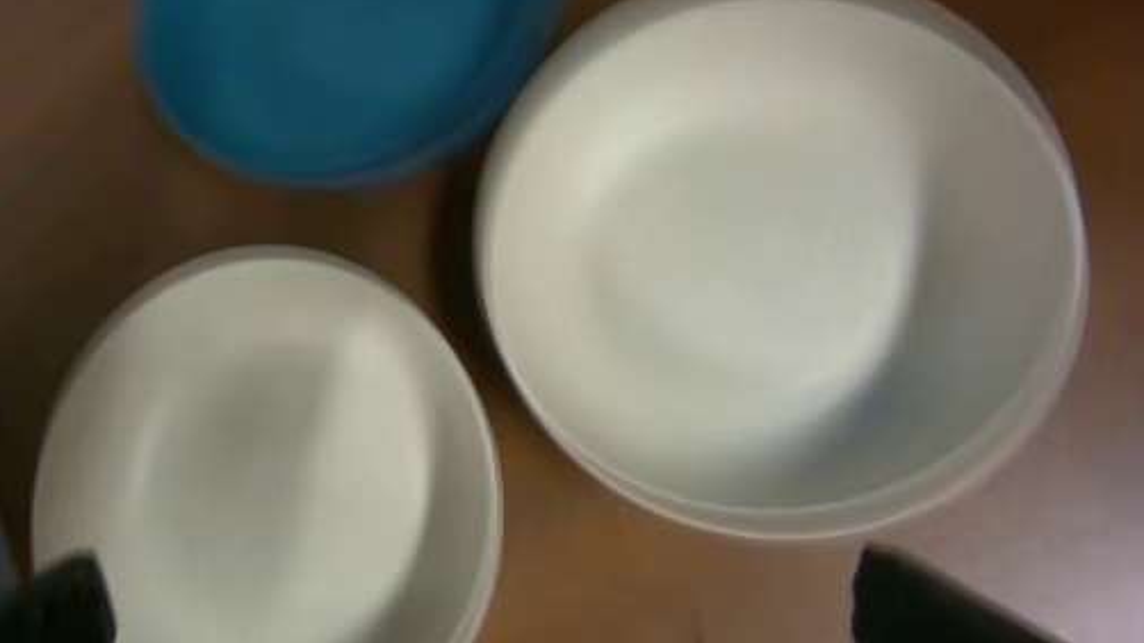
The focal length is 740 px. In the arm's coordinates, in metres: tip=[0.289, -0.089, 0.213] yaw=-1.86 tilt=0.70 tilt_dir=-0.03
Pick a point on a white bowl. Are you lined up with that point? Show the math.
White bowl: at (782, 226)
Going straight down, the gripper lands at: (579, 534)
Gap right in the picture ≈ 0.091 m
Gap up in the picture ≈ 0.126 m
Picture right, in the arm's axes = (cos(yaw), sin(yaw)) = (cos(-1.86), sin(-1.86)) = (-0.285, -0.958)
Picture up, in the arm's axes = (-sin(yaw), cos(yaw)) = (0.958, -0.285)
Move = gap right × picture right + gap up × picture up = 0.091 × (-0.285, -0.958) + 0.126 × (0.958, -0.285) = (0.095, -0.123) m
Target = tip + move = (0.289, -0.089) + (0.095, -0.123) = (0.384, -0.212) m
Distance to move = √(0.095² + (-0.123)²) = 0.155 m
Lined up (within 0.02 m)? 0.155 ≥ 0.02, so no
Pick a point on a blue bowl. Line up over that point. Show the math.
Blue bowl: at (342, 33)
Going straight down, the gripper lands at: (579, 534)
Gap right in the picture ≈ -0.112 m
Gap up in the picture ≈ 0.248 m
Picture right, in the arm's axes = (cos(yaw), sin(yaw)) = (cos(-1.86), sin(-1.86)) = (-0.285, -0.958)
Picture up, in the arm's axes = (-sin(yaw), cos(yaw)) = (0.958, -0.285)
Move = gap right × picture right + gap up × picture up = -0.112 × (-0.285, -0.958) + 0.248 × (0.958, -0.285) = (0.270, 0.037) m
Target = tip + move = (0.289, -0.089) + (0.270, 0.037) = (0.559, -0.052) m
Distance to move = √(0.270² + 0.037²) = 0.273 m
Already lined up (within 0.02 m)? 0.273 ≥ 0.02, so no
